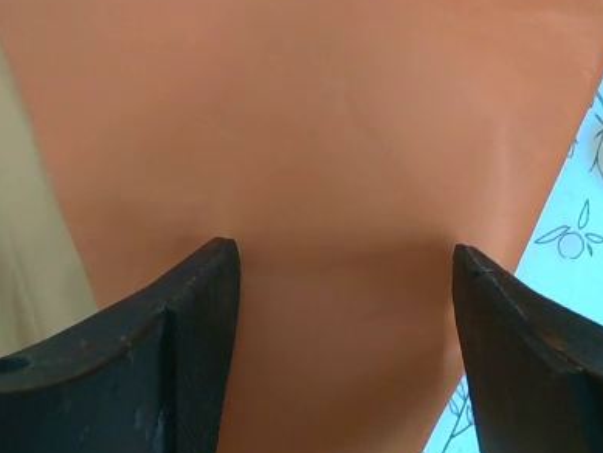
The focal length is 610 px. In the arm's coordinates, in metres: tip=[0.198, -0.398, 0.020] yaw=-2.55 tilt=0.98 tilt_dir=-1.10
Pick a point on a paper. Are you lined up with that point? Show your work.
Paper: at (315, 36)
Where the gripper would land, going straight down: (338, 253)
Error right in the picture ≈ -0.007 m
Error up in the picture ≈ 0.056 m
Picture right, in the arm's axes = (cos(yaw), sin(yaw)) = (cos(-2.55), sin(-2.55)) = (-0.830, -0.558)
Picture up, in the arm's axes = (-sin(yaw), cos(yaw)) = (0.558, -0.830)
Move = error right * picture right + error up * picture up = -0.007 * (-0.830, -0.558) + 0.056 * (0.558, -0.830) = (0.037, -0.043) m
Goal = tip + move = (0.198, -0.398) + (0.037, -0.043) = (0.235, -0.441) m
Length of the move = sqrt(0.037^2 + (-0.043)^2) = 0.057 m
Lined up (within 0.02 m)? 0.057 >= 0.02, so no
